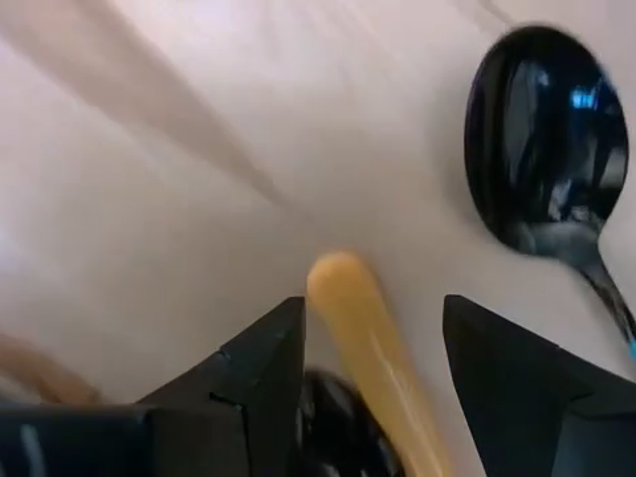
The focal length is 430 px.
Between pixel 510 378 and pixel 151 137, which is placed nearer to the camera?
pixel 510 378

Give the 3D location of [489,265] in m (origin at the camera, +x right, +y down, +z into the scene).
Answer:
(0.051, 0.008, 0.125)

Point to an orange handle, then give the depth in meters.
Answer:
[363, 350], 0.130 meters

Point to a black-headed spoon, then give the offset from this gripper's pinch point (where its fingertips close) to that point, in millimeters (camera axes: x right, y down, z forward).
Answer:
(549, 147), offset (39, -41, -10)

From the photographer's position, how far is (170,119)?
126mm

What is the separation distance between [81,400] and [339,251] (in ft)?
0.337

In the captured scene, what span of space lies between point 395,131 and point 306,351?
7.2 centimetres

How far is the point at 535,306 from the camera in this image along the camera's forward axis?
0.411 feet

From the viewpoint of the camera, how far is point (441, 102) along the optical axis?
11.7 centimetres

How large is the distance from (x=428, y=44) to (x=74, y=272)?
12.7 centimetres

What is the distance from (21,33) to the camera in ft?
0.414

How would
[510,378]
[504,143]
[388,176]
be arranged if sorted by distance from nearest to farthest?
[510,378]
[504,143]
[388,176]

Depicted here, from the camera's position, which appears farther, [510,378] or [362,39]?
[362,39]

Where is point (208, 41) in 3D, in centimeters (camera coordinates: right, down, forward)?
(-3.0, -5.5, 12.1)

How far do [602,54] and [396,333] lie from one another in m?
0.096

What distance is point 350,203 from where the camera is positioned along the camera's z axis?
4.94 inches

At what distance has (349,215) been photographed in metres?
0.126

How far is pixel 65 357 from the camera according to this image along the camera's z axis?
145 millimetres

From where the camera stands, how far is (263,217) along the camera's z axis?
129mm
